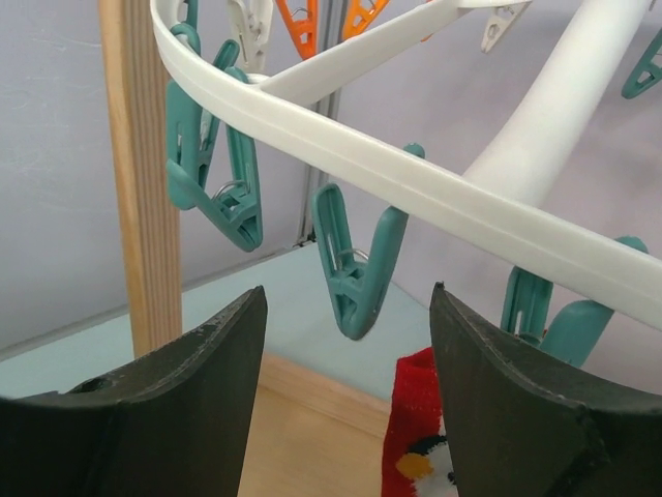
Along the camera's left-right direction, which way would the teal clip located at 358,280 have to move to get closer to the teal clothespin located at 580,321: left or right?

right

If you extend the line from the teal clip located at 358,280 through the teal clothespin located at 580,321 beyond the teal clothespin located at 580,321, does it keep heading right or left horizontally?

right

